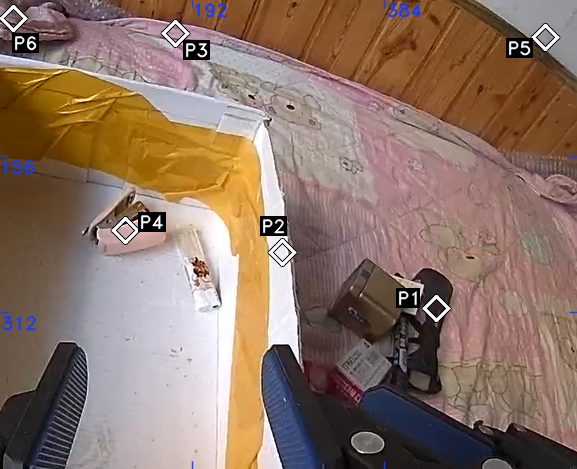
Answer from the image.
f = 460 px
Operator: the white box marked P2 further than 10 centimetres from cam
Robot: Yep
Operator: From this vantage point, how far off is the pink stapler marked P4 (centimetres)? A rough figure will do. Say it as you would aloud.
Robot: Thirty-five centimetres
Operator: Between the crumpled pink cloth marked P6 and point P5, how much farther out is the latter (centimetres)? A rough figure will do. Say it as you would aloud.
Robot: Twenty-three centimetres
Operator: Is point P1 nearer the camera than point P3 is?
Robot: Yep
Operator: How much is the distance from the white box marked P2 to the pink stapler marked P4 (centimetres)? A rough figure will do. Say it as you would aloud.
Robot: Fifteen centimetres
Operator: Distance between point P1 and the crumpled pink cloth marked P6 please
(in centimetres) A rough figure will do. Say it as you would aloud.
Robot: Fifty-six centimetres
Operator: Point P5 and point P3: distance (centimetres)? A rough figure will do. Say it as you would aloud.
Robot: Sixty-one centimetres
